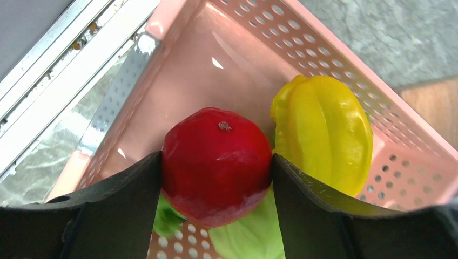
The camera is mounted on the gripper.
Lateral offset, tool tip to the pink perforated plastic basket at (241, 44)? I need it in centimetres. 1.7 centimeters right
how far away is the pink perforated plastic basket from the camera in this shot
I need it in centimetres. 21.9 centimeters
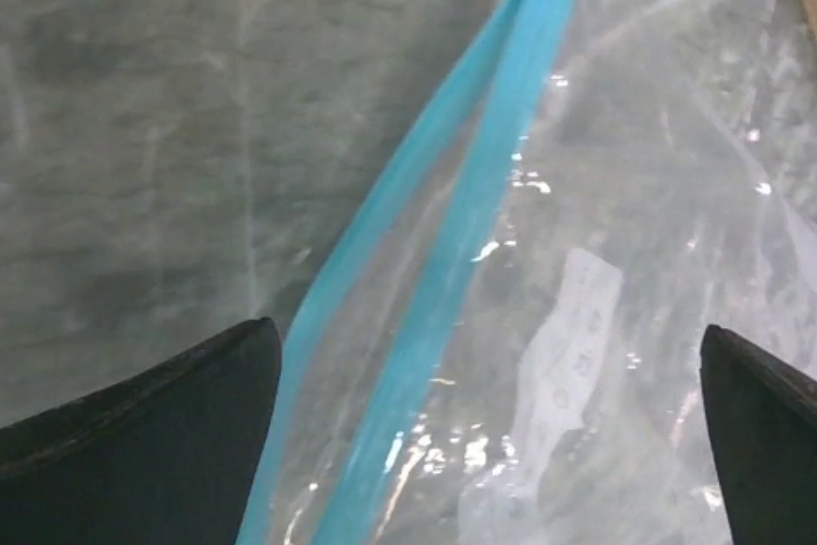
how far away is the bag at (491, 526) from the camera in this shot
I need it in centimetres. 28.1 centimeters
